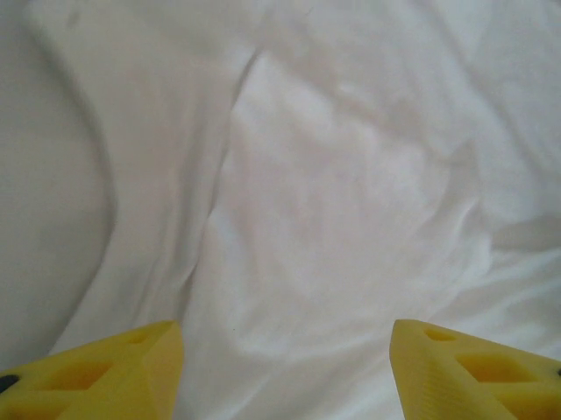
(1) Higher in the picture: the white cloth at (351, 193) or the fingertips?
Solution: the white cloth at (351, 193)
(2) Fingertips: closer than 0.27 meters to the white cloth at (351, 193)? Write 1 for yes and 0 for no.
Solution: 1
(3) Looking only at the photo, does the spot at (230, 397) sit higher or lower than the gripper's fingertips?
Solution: lower
